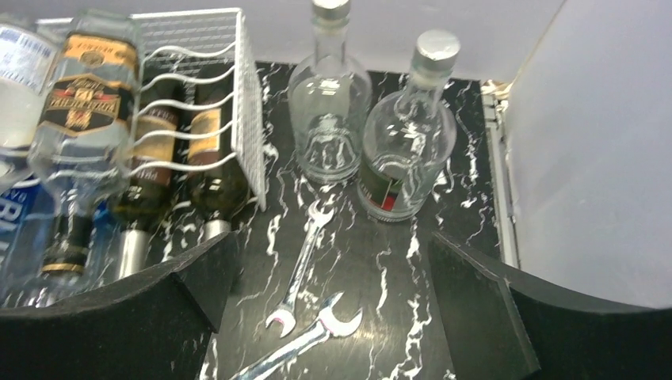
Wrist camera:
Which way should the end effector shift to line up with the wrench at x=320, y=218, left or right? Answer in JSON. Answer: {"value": "left"}
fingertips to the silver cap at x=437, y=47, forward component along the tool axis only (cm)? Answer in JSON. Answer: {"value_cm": 16}
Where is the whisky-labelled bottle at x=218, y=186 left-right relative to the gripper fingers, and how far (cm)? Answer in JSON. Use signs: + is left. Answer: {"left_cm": 13}
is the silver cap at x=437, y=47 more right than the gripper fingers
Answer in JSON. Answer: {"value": true}
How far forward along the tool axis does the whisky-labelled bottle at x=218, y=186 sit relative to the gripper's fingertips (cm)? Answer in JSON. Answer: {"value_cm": 18}
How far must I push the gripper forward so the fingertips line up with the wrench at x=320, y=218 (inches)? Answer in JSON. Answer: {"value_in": 7}
